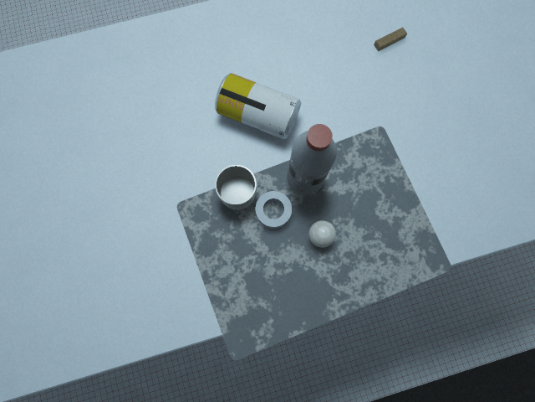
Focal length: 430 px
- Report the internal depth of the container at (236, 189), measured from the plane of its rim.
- 4.7 cm
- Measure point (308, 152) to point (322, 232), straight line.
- 14.1 cm
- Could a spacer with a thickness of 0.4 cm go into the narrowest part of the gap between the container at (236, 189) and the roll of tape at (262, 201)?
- Yep
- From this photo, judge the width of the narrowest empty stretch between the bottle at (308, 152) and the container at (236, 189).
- 5.1 cm
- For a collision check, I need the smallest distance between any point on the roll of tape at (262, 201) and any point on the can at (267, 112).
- 8.3 cm
